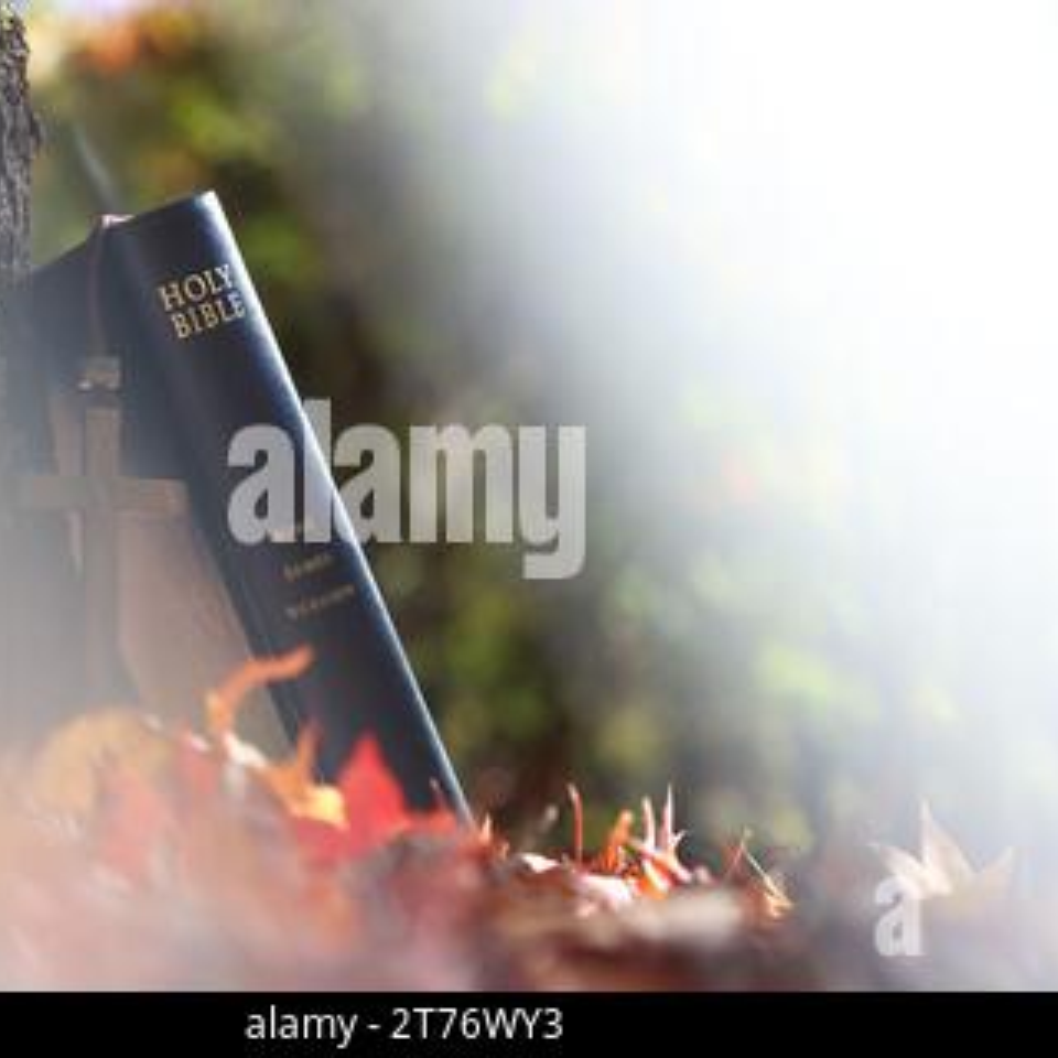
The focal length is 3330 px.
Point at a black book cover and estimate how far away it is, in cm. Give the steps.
Pixel: (186, 438)
Edges: (107, 226), (424, 808)
Size in pixels = √((424 − 107)² + (808 − 226)²) = 663 px
Actual size ≈ 21.0 cm
Depth = focal length × actual size / size in pixels = 3330 × 21.0 / 663 = 105.5 cm
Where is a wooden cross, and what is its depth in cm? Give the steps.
Pixel: (100, 514)
Edges: (100, 358), (104, 695)
Size in pixels = √((104 − 100)² + (695 − 358)²) = 337 px
Actual size ≈ 10.8 cm
Depth = focal length × actual size / size in pixels = 3330 × 10.8 / 337 = 106.7 cm
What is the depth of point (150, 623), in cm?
107.5
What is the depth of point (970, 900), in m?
0.857
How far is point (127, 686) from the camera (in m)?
1.081
